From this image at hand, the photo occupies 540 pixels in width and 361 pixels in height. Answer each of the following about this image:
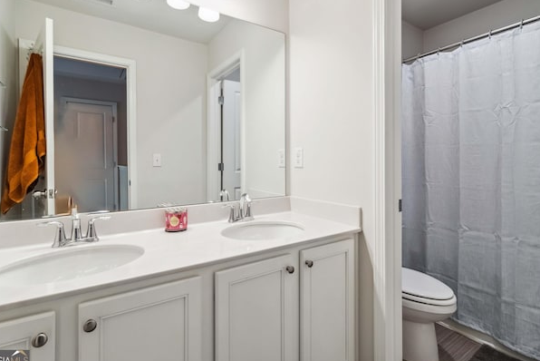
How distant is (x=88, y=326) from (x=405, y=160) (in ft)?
7.30

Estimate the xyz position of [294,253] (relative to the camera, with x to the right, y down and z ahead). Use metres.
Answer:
(0.10, 0.29, 1.13)

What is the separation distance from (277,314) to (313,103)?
1.08 m

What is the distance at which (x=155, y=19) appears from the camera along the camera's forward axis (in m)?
1.35

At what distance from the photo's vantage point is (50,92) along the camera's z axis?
110 centimetres

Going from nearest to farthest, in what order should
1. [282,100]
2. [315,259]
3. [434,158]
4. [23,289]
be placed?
[23,289] < [315,259] < [282,100] < [434,158]

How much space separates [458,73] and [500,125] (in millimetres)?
462

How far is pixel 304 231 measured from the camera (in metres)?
1.29

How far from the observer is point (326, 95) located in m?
1.49

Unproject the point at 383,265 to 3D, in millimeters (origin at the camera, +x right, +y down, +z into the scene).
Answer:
(494, 369, 1247)

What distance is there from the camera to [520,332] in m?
1.64

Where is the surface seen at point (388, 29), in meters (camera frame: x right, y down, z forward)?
(0.50, -0.64, 1.20)

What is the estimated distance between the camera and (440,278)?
6.88 ft

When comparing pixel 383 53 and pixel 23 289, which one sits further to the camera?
pixel 383 53

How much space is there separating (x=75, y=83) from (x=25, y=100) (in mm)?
187

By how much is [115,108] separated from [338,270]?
1242 mm

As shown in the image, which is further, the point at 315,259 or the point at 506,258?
the point at 506,258

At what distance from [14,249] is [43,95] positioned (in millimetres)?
599

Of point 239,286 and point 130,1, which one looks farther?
point 130,1

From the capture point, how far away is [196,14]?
1.46 metres

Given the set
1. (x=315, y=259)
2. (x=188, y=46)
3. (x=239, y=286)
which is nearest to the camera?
(x=239, y=286)

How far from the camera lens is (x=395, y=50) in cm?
123

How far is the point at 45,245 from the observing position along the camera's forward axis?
3.44 ft
